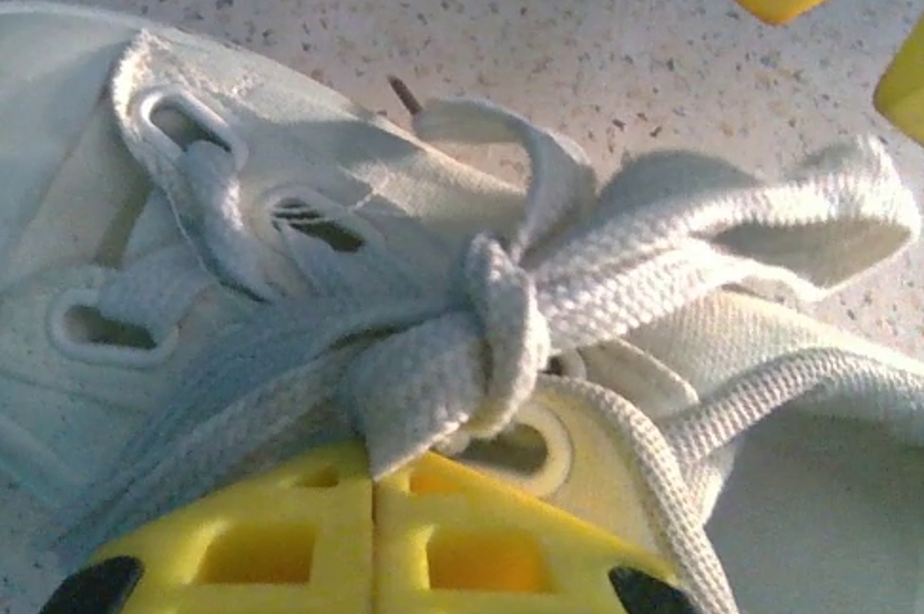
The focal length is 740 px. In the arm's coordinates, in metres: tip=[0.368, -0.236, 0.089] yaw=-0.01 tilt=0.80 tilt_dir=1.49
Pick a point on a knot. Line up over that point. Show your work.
Knot: pixel (507, 321)
Spot straight below the gripper: (352, 479)
Gap right in the image ≈ 0.013 m
Gap up in the image ≈ 0.017 m
Image right, in the arm's axes = (cos(yaw), sin(yaw)) = (cos(-0.01), sin(-0.01)) = (1.000, -0.010)
Image up, in the arm's axes = (-sin(yaw), cos(yaw)) = (0.010, 1.000)
Move = gap right * image right + gap up * image up = 0.013 * (1.000, -0.010) + 0.017 * (0.010, 1.000) = (0.013, 0.017) m
New position = tip + move = (0.368, -0.236) + (0.013, 0.017) = (0.381, -0.219) m
Length of the move = sqrt(0.013^2 + 0.017^2) = 0.021 m
Lined up before the move (within 0.02 m)? 0.021 >= 0.02, so no
